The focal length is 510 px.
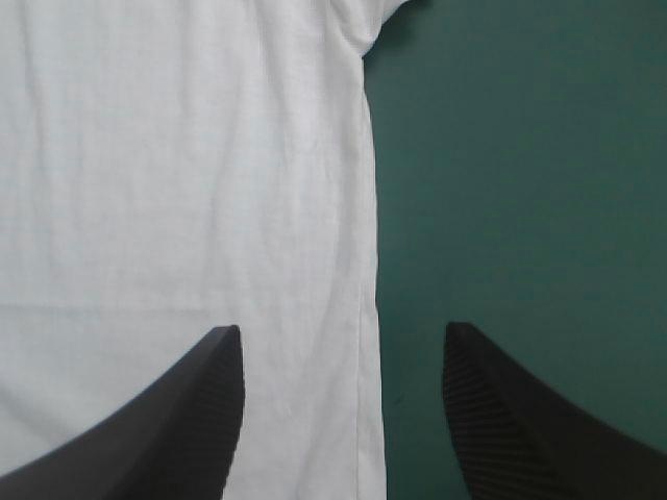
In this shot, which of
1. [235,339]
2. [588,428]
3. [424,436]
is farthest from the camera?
[424,436]

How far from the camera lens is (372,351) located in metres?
0.316

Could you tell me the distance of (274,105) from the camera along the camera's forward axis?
0.346 meters

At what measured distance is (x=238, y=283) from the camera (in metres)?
0.323

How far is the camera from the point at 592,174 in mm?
330

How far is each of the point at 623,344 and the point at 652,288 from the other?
0.039 m

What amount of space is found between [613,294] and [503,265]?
0.220 ft

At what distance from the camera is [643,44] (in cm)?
33.6

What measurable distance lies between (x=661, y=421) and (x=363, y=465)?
179 mm

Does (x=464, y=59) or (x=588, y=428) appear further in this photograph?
(x=464, y=59)

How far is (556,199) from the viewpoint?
1.080 feet

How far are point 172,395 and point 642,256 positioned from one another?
32.0cm

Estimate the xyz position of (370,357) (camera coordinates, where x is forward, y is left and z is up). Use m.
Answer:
(0.315, -0.023, -0.081)

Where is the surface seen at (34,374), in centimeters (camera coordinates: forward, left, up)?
(31.9, 18.2, -9.1)

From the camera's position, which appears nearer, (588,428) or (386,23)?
(588,428)

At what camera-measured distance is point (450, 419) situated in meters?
0.116

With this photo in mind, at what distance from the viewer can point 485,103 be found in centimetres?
34.2

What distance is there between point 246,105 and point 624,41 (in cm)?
25.1

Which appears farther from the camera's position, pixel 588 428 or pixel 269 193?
pixel 269 193

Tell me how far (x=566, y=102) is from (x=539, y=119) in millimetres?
21

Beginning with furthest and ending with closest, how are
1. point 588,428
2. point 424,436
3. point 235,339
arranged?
1. point 424,436
2. point 235,339
3. point 588,428

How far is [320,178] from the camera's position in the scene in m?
0.336

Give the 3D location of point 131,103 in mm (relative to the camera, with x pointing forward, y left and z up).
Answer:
(347, 134, 82)
